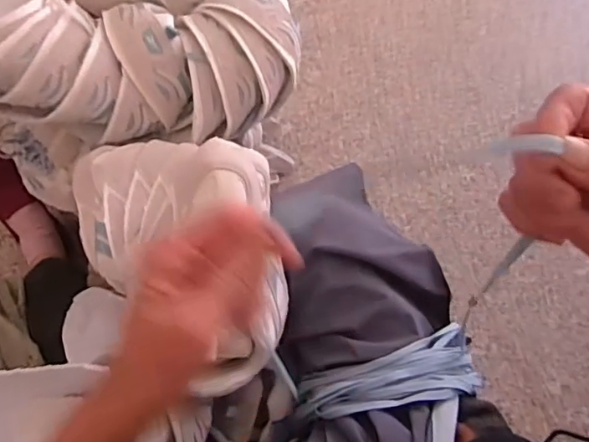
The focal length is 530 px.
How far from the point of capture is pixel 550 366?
983mm

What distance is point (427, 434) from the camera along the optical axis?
47.2cm

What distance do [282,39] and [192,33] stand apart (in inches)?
4.40

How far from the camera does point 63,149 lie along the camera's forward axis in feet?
2.556

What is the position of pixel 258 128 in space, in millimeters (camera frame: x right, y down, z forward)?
(-58, -147, 851)

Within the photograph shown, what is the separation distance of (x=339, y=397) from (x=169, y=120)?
1.335ft

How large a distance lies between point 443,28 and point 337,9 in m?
0.257

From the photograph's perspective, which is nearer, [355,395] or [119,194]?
[355,395]

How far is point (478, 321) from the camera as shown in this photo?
3.300 ft

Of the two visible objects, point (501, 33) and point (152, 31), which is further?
point (501, 33)

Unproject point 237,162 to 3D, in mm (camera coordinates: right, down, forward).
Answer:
(-56, -57, 521)

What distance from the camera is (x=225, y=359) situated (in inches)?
19.50

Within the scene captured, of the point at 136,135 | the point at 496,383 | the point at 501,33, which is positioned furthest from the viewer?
the point at 501,33

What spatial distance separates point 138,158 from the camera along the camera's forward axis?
641 millimetres

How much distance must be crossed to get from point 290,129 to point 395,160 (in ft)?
0.769

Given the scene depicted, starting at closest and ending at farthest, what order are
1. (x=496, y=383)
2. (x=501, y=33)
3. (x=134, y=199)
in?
(x=134, y=199)
(x=496, y=383)
(x=501, y=33)

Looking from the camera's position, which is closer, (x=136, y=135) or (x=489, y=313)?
(x=136, y=135)

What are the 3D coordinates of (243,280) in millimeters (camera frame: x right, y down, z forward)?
(-26, 30, 273)

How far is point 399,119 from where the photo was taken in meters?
1.160

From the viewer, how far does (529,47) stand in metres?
1.242

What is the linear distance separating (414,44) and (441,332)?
86.4 centimetres

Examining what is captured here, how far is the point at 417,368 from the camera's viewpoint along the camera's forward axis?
525mm

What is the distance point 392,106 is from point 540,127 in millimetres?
947
